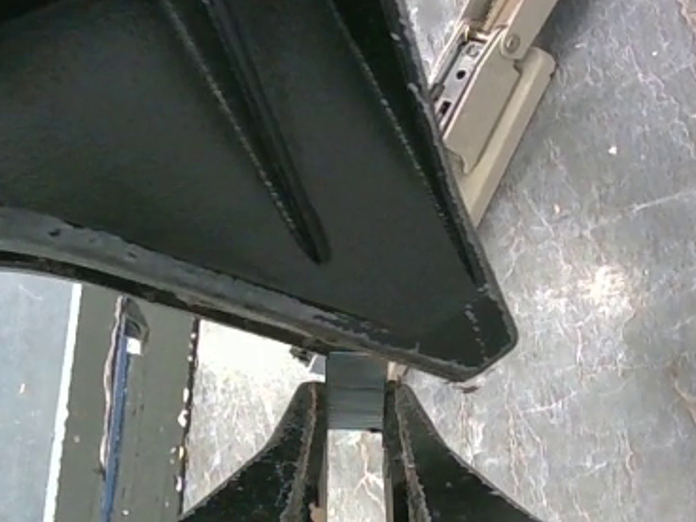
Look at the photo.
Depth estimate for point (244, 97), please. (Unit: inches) approx. 3.8 in
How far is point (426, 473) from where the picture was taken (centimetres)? approx. 9.7 cm
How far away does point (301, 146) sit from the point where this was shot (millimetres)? approx. 104 mm
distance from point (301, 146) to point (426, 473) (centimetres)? approx. 4.8 cm
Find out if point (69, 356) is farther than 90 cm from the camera no
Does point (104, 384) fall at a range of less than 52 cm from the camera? yes
